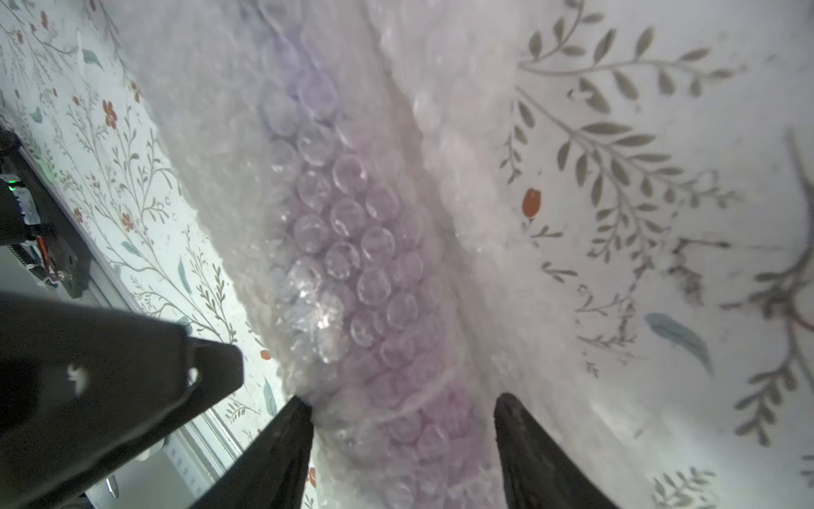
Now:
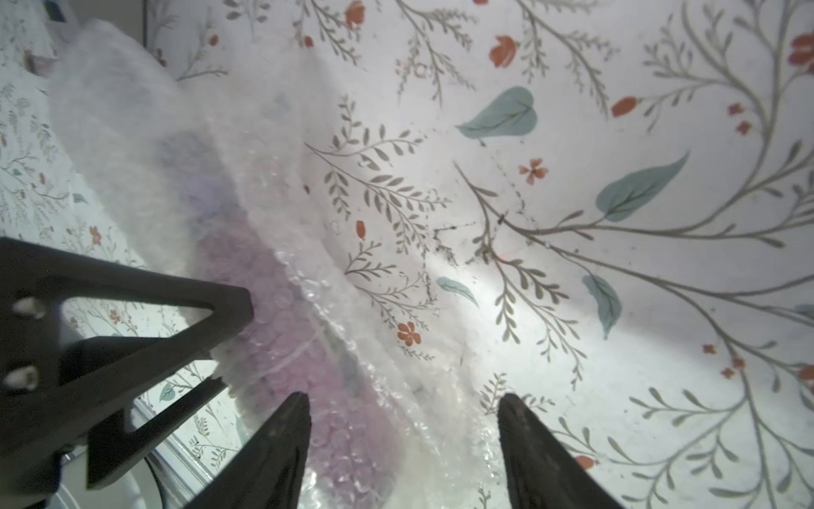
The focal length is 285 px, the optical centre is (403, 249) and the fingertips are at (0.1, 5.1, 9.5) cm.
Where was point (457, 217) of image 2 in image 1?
[742, 229]
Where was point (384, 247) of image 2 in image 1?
[567, 241]
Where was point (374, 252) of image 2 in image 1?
[543, 244]
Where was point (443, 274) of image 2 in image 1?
[665, 310]
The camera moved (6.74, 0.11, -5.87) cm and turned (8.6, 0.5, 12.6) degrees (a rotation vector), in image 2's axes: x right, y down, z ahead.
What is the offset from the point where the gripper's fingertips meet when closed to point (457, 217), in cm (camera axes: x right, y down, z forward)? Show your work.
In image 1: (742, 229)
Lens distortion: small
Corrected for the turn = (742, 229) rotated by (-8.6, -0.5, -12.6) degrees = (722, 200)
Disparity in x = 722 − 457 = 265 px
Pixels from centre = 722 − 403 = 319 px
Depth = (focal length × move right − pixels from centre × move ahead) ÷ disparity = (285 × 6.74 − 319 × (-5.87)) ÷ 265 = (1920.9 − (-1872.53)) ÷ 265 = 3793.43 ÷ 265 = 14.3 cm
Right of the camera = (x − centre x) × depth ÷ focal length = (457 − 403) × 14.3 ÷ 285 = 2.7 cm
Down from the camera = (y − centre y) × depth ÷ focal length = (217 − 249) × 14.3 ÷ 285 = -1.6 cm
From the fingertips = (right, down, depth) − fingertips = (2.7, -1.6, 14.3) − (0.1, 5.1, 9.5) = (2.6, -6.7, 4.8) cm
Between the fingers? no
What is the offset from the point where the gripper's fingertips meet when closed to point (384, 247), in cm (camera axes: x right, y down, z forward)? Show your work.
In image 1: (567, 241)
Lens distortion: small
Corrected for the turn = (567, 241) rotated by (-8.6, -0.5, -12.6) degrees = (562, 248)
Disparity in x = 562 − 384 = 178 px
Pixels from centre = 562 − 403 = 159 px
Depth = (focal length × move right − pixels from centre × move ahead) ÷ disparity = (285 × 6.74 − 159 × (-5.87)) ÷ 178 = (1920.9 − (-933.33)) ÷ 178 = 2854.23 ÷ 178 = 16.0 cm
Right of the camera = (x − centre x) × depth ÷ focal length = (384 − 403) × 16.0 ÷ 285 = -1.1 cm
Down from the camera = (y − centre y) × depth ÷ focal length = (247 − 249) × 16.0 ÷ 285 = -0.1 cm
From the fingertips = (right, down, depth) − fingertips = (-1.1, -0.1, 16.0) − (0.1, 5.1, 9.5) = (-1.2, -5.2, 6.5) cm
Between the fingers? no
